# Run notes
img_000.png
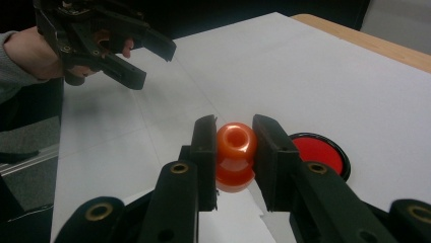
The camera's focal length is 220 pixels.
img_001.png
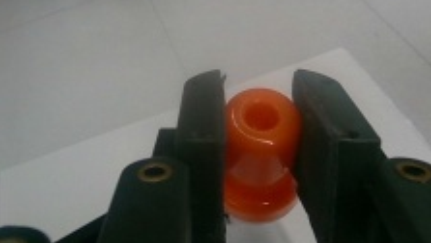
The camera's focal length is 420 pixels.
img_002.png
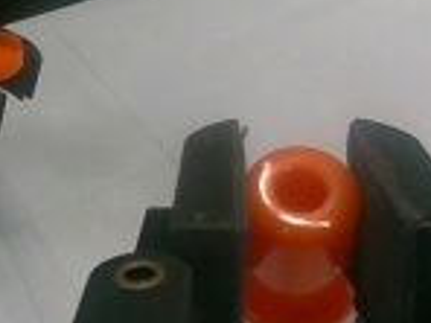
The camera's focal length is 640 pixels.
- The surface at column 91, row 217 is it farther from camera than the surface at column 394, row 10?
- No.
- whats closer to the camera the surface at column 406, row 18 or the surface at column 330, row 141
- The surface at column 330, row 141.
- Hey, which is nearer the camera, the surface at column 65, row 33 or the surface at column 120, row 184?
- The surface at column 120, row 184.
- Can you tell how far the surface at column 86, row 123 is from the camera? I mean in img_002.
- Approx. 37.7 centimeters.
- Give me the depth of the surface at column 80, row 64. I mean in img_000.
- Approx. 19.7 centimeters.
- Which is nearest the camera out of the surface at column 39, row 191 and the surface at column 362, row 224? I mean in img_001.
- The surface at column 362, row 224.
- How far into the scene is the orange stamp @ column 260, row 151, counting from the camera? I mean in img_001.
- Approx. 8.1 centimeters.
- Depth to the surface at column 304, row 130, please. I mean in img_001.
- Approx. 8.1 centimeters.
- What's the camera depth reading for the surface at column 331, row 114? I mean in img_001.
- Approx. 7.4 centimeters.
